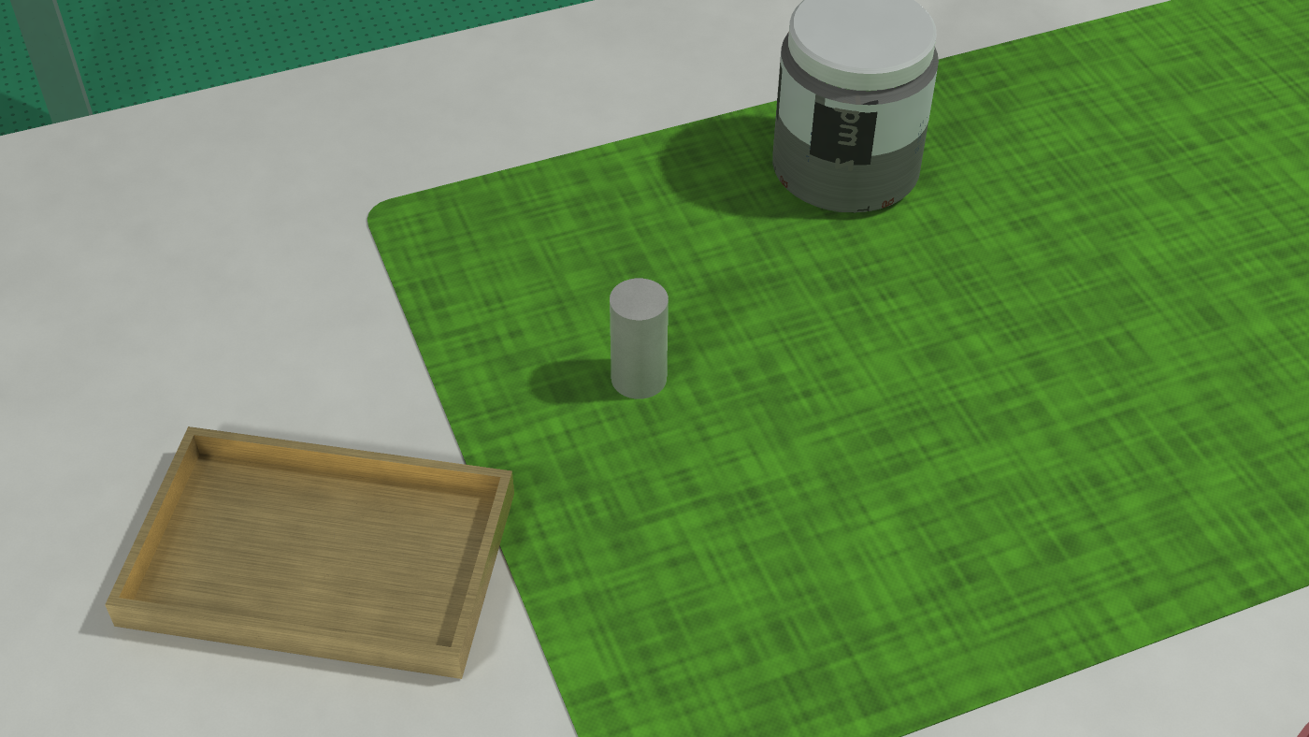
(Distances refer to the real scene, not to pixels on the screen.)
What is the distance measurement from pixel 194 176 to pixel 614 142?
24.8 centimetres

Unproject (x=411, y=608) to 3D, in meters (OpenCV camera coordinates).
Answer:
(-0.112, 0.111, 0.750)

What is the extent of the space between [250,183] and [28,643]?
1.040 ft

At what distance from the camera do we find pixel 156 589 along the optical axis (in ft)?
2.481

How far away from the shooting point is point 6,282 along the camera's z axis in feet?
2.936

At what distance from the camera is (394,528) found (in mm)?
780

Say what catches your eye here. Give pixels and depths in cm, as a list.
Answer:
- tray [317,552]: 77.1 cm
- cylinder [639,338]: 80.6 cm

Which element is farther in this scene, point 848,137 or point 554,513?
point 848,137

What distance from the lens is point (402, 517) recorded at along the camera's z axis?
0.785 metres

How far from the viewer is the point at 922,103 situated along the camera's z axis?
887 mm

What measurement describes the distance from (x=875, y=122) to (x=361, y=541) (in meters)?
0.353

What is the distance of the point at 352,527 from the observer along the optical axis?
30.74 inches

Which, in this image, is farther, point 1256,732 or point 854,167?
point 854,167

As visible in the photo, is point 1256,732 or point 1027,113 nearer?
point 1256,732

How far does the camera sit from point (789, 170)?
928 mm

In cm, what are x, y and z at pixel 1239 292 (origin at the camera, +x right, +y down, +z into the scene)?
(32.2, -4.2, 89.5)

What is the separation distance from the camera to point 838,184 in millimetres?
913

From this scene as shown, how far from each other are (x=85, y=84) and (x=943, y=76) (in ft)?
5.455
